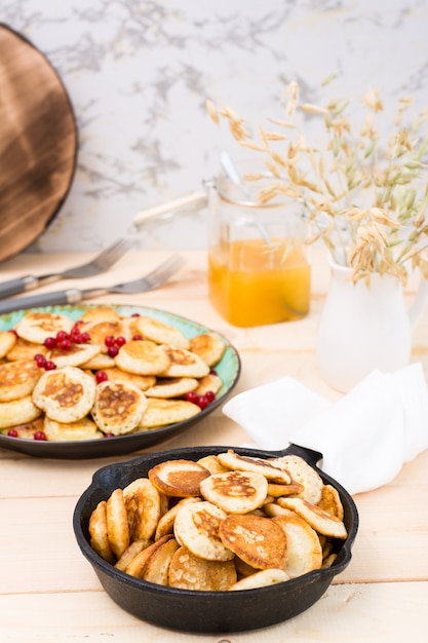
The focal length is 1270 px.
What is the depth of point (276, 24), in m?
1.249
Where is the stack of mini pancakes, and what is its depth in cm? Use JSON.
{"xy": [220, 523], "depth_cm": 70.7}
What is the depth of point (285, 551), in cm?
70.3
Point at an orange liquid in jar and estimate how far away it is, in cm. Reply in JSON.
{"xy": [259, 281], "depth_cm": 110.9}
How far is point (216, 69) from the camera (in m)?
1.275
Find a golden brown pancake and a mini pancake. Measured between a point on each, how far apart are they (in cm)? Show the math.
Golden brown pancake: pixel (200, 572), depth ≈ 69.8 cm
Mini pancake: pixel (254, 466), depth ≈ 75.5 cm
Difference across the image ≈ 6.0 cm
Depth difference = 75.5 - 69.8 = 5.7 cm
Distance = sqrt(difference across the image^2 + depth difference^2) = sqrt(6.0^2 + 5.7^2) = 8.3 cm
